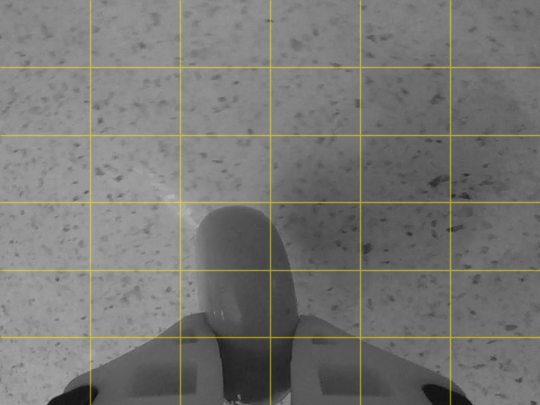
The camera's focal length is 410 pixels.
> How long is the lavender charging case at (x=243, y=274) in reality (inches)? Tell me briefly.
around 1.8 inches
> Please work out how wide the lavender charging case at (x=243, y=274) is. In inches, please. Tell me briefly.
About 0.8 inches.
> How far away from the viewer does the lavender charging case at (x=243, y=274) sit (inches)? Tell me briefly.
Its depth is about 3.3 inches.
